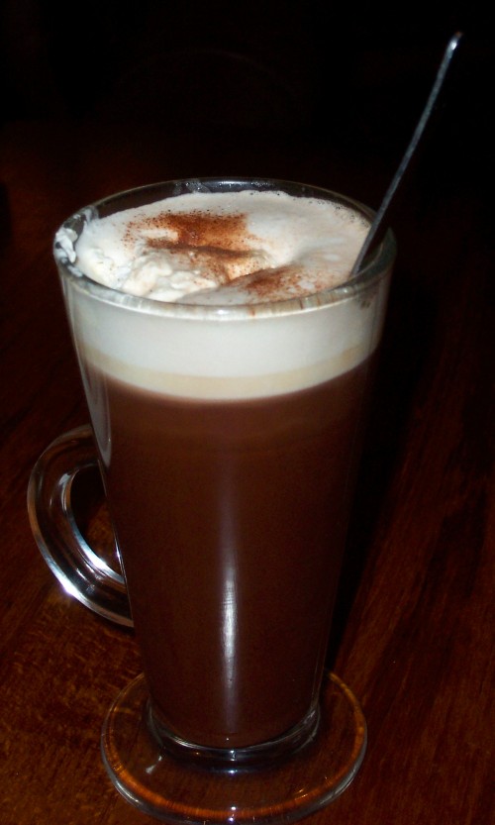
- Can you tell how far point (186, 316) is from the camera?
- 30.8 centimeters.
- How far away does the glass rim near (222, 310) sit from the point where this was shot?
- 30.6 centimeters.
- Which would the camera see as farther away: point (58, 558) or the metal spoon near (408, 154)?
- Point (58, 558).
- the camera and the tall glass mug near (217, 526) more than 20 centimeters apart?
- Yes.
